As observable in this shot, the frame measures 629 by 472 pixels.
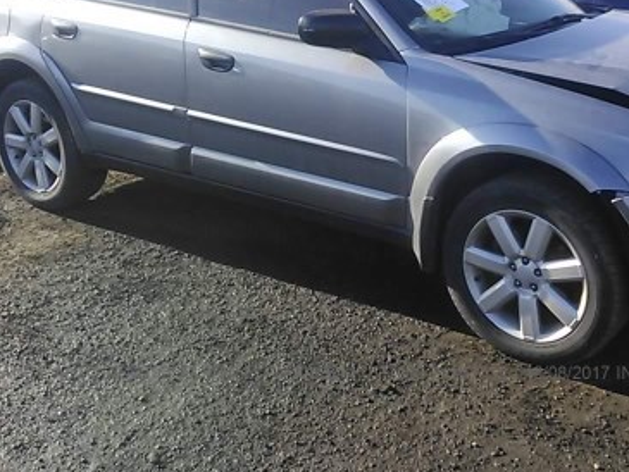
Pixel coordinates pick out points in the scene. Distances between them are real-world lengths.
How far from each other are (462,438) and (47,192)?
3.10 m

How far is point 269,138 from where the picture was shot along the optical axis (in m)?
4.15

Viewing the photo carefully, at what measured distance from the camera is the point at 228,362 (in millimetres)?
3735

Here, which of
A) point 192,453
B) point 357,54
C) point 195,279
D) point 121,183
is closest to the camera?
point 192,453

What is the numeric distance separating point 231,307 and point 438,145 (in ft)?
4.07

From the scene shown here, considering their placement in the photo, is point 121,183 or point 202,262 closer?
point 202,262

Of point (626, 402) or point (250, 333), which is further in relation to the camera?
point (250, 333)

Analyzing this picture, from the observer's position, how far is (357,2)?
3.83 metres

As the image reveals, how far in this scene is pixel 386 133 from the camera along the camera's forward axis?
3.75m

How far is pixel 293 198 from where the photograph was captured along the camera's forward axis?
165 inches

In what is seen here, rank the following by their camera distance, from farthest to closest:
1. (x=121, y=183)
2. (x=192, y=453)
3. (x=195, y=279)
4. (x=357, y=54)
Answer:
(x=121, y=183) > (x=195, y=279) > (x=357, y=54) > (x=192, y=453)

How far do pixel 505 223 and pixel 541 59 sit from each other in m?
0.70

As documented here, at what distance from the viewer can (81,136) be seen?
4.97m

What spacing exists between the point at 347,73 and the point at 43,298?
177 cm

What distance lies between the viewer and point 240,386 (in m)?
3.57

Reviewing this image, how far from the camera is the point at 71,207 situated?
5388 mm

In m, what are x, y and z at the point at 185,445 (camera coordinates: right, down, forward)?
(-0.43, 0.71, 3.23)

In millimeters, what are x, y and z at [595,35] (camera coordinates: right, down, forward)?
(1253, -894, 3995)

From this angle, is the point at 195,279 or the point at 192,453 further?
the point at 195,279

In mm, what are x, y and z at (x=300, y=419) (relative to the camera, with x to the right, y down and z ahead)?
(-46, 648, 3344)

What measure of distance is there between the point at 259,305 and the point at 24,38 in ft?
6.86

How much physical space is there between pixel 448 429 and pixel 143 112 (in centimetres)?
230

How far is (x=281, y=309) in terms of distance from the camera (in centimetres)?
415
